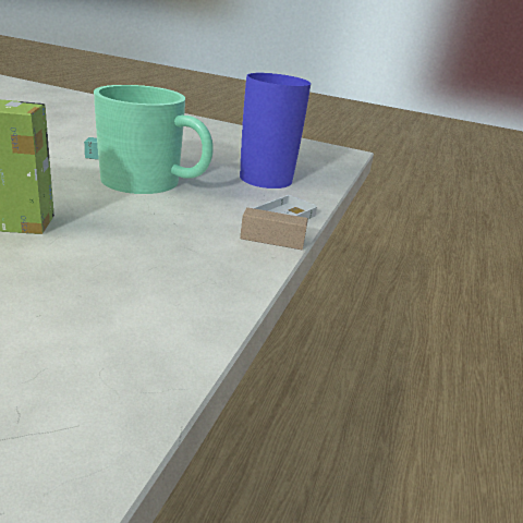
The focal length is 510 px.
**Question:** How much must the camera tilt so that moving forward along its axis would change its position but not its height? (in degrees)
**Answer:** Roughly 28°

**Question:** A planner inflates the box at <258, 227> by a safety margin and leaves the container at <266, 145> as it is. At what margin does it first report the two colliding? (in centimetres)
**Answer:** Roughly 10.9 cm

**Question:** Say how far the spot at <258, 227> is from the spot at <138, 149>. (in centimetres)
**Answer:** Roughly 13.7 cm

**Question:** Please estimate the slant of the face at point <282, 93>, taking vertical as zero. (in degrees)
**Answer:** Roughly 0°

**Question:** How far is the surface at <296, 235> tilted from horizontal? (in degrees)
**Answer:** Roughly 90°

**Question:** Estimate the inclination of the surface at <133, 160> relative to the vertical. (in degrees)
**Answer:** Roughly 3°

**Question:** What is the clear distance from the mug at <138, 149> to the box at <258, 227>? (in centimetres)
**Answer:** Roughly 7.3 cm

